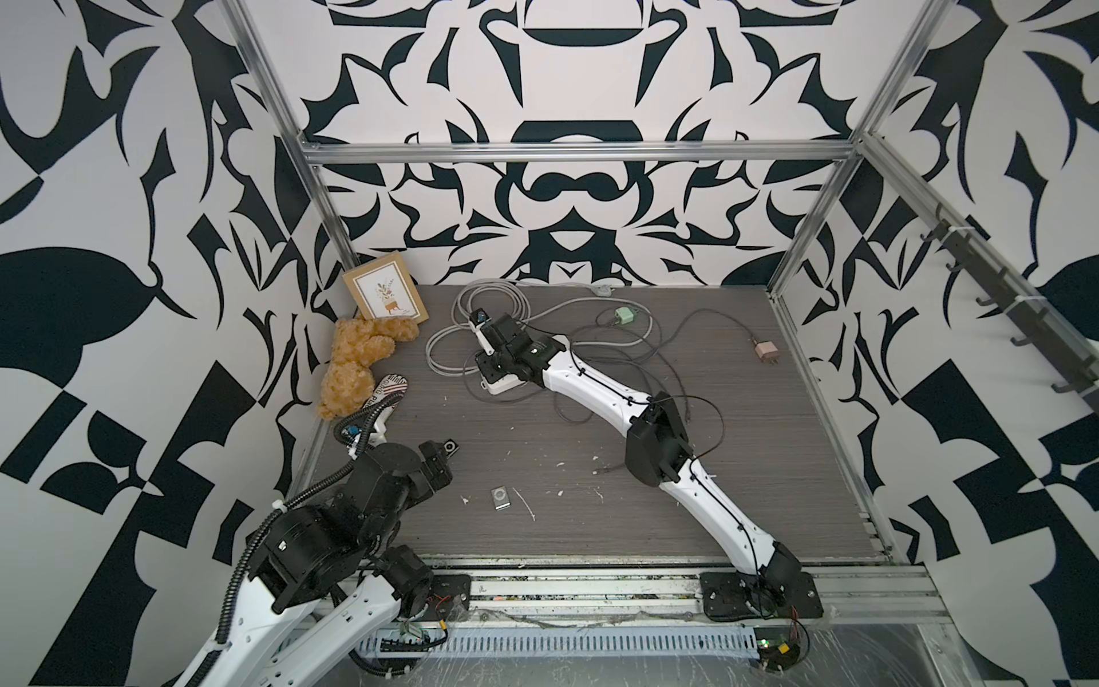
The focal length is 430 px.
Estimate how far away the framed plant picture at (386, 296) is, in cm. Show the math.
Endpoints: (358, 309), (413, 284)
Real size: about 14.2 cm
Apparent size = sqrt((413 - 358)^2 + (309 - 284)^2) = 60 px
Depth = focal length * real size / apparent size = 430 * 14.2 / 60 = 101.8 cm
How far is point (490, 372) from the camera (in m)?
0.889
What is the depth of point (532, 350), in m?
0.746
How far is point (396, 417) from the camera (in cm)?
97.9
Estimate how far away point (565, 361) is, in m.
0.723
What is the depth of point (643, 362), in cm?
107.5
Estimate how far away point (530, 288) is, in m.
1.237
